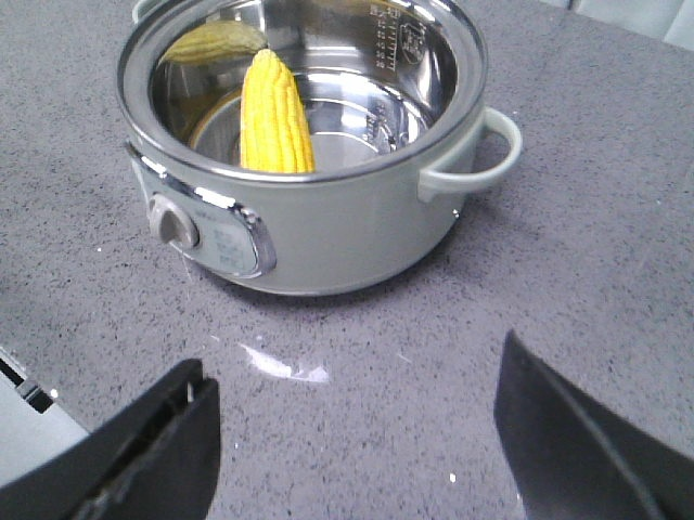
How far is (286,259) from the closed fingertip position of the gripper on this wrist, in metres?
0.215

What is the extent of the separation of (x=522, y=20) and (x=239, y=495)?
56.6 centimetres

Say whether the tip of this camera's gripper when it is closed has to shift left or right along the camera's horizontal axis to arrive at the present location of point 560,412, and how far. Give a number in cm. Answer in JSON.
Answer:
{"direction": "right", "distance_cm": 3.2}

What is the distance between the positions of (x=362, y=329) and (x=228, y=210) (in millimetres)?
137

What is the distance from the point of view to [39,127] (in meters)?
0.515

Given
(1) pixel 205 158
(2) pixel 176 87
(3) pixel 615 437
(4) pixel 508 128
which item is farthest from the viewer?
(2) pixel 176 87

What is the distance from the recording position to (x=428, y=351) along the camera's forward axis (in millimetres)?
368

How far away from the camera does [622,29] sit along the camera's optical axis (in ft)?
1.957

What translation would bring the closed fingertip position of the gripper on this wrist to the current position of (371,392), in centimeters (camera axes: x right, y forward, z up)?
(1.5, 23.4, -6.3)

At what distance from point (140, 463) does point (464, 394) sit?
0.975 feet

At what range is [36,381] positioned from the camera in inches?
14.20

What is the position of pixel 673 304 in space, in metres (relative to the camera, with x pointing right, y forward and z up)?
(0.237, 0.387, -0.041)

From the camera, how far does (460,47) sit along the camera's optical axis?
35.8 centimetres

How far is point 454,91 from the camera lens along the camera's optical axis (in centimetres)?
33.6

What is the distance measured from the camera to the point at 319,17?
1.410 feet

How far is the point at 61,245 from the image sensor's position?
0.429m

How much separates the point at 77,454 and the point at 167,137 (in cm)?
25.5

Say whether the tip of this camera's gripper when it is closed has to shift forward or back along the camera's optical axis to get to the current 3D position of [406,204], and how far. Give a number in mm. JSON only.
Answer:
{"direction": "forward", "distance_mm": 200}

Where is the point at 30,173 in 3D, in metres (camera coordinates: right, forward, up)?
(-0.277, 0.477, 0.065)

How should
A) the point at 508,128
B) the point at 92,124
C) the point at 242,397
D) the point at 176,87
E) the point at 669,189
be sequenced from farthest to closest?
the point at 92,124 → the point at 669,189 → the point at 176,87 → the point at 242,397 → the point at 508,128

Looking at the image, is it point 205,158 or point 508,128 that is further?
point 508,128

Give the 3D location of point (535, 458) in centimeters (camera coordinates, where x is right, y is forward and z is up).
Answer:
(3.4, 9.6, -3.8)

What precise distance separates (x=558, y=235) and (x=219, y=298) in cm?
26.9

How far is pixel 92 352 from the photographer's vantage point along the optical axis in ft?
1.220

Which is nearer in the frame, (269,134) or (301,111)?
(269,134)

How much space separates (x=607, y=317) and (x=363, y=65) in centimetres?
27.4

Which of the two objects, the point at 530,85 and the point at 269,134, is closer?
the point at 269,134
